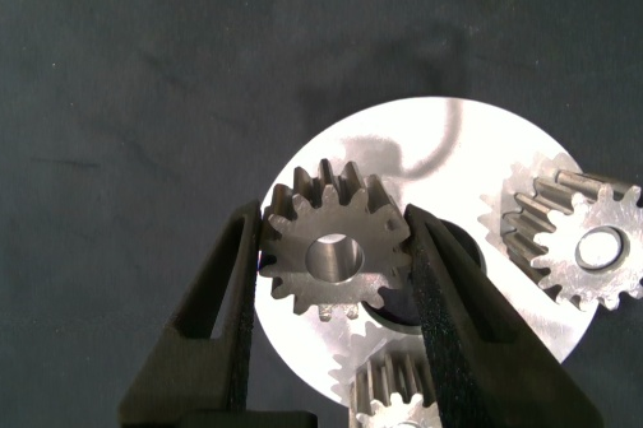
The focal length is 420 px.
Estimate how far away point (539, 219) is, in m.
0.120
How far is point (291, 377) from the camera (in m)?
0.191
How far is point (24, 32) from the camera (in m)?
0.163
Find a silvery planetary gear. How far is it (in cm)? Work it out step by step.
Position in the image: (584, 246)
Opposite edges: (574, 304), (603, 178)
Size in the image = sqrt((603 - 574)^2 + (304 - 178)^2) = 129 px
Actual size ≈ 3.7 cm
Depth = focal length * actual size / size in the image = 420 * 3.7 / 129 = 12.0 cm
